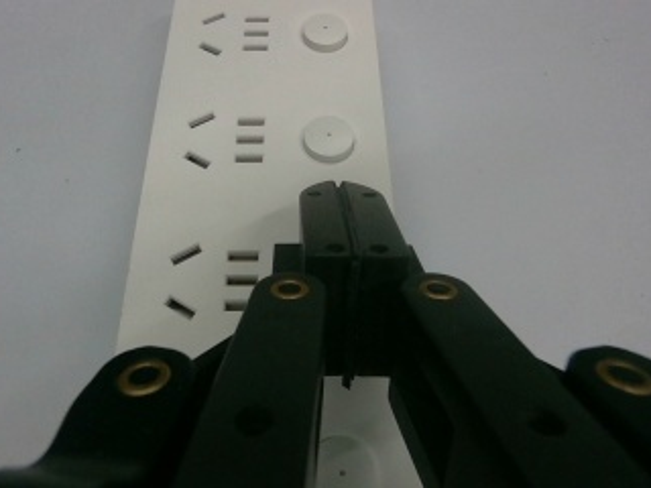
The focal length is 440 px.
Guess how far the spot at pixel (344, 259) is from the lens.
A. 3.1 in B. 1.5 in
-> A. 3.1 in
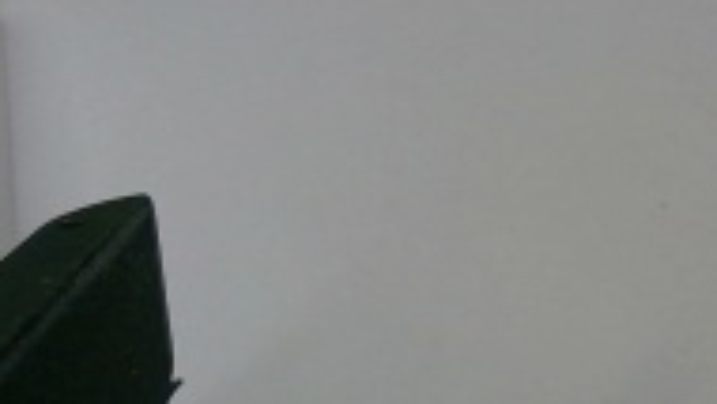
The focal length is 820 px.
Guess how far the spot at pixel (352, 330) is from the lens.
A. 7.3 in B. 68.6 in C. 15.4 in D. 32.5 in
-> A. 7.3 in
